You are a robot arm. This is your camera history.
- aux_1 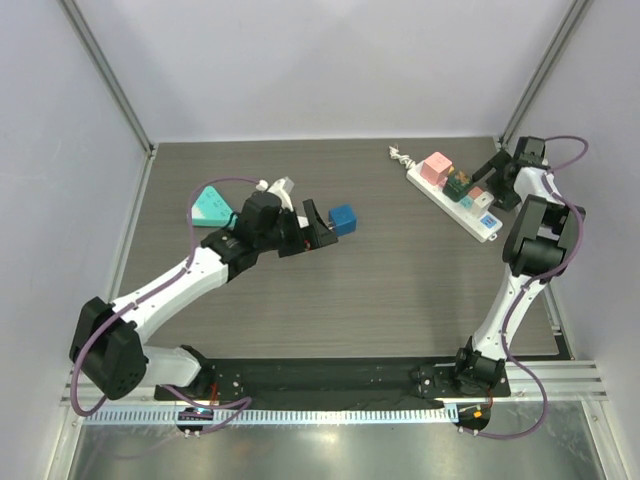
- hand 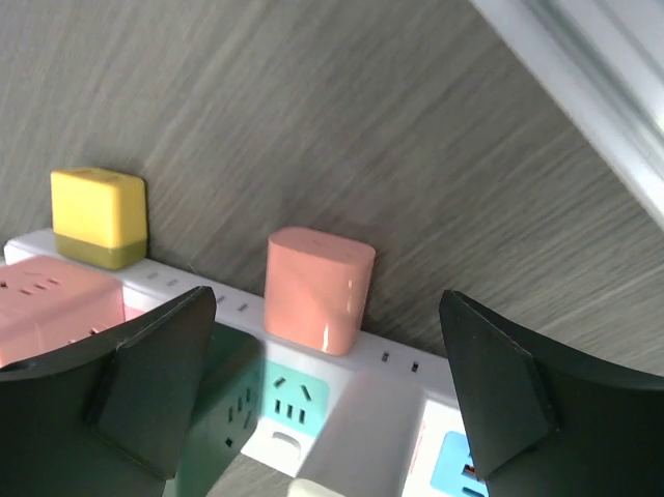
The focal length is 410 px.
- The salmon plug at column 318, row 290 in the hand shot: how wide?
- 4.1 centimetres
